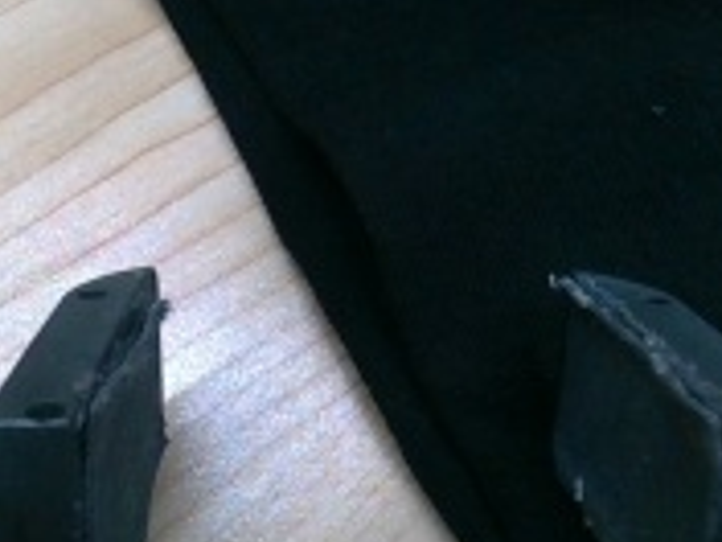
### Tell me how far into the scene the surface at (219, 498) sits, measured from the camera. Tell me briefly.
Roughly 0.103 m from the viewpoint.

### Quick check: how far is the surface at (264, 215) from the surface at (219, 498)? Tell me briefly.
Roughly 0.041 m in a straight line.

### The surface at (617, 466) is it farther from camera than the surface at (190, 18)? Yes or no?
No.

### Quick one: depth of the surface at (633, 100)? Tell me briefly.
Roughly 0.129 m from the viewpoint.

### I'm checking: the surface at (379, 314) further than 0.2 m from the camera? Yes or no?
No.

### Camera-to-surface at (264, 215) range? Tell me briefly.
0.126 m from the camera.

